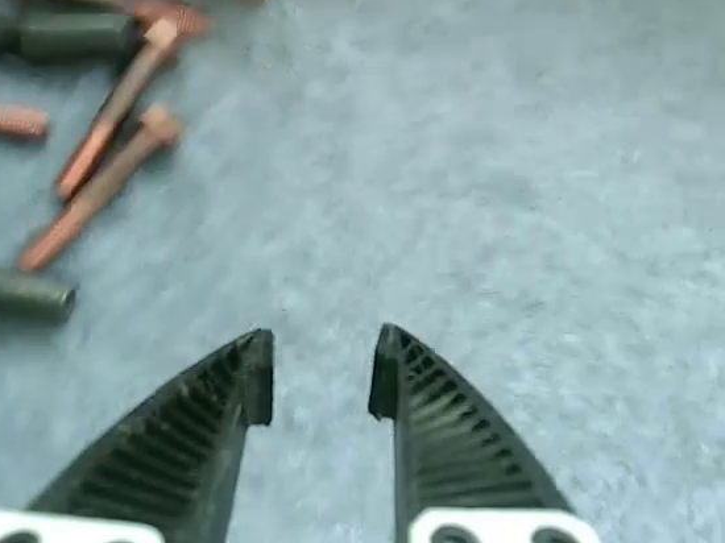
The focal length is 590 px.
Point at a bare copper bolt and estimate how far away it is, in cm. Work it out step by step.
Position in the image: (158, 133)
Edges: (19, 268), (172, 115)
Span in pixels = √((172 - 19)² + (268 - 115)²) = 216 px
True span ≈ 7.3 cm
Distance = focal length · true span / span in pixels = 590 · 7.3 / 216 = 19.9 cm
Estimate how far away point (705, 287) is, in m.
0.26
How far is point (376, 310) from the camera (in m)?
0.23
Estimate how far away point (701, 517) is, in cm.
24.7
